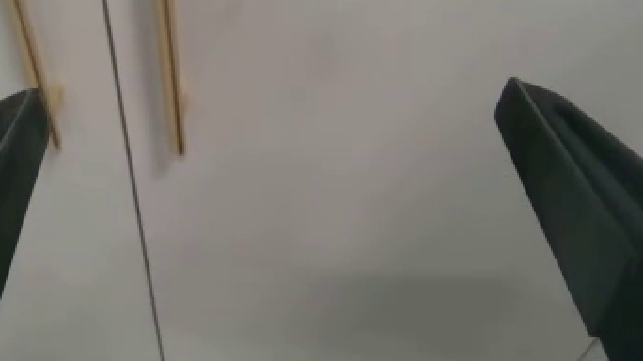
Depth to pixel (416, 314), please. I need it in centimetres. about 58.4 cm
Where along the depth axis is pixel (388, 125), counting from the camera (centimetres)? about 39.2 cm
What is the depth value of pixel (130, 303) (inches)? about 21.9 in
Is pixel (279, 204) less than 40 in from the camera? yes
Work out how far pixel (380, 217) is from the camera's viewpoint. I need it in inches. about 18.3 in
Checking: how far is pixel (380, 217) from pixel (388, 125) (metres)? about 0.096 m
